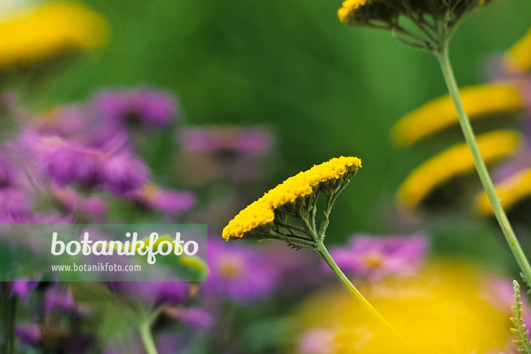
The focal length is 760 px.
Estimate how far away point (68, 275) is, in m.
0.383
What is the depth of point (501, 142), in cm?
57.3
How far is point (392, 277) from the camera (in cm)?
45.6
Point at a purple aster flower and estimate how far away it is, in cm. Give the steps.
Position in the image: (381, 256)
Opposite edges: (333, 258), (427, 251)
Size in pixels = sqrt((427 - 333)^2 + (258 - 251)^2) = 94 px
Actual size ≈ 5.8 cm
Distance from the camera = focal length * actual size / size in pixels = 760 * 5.8 / 94 = 46.9 cm
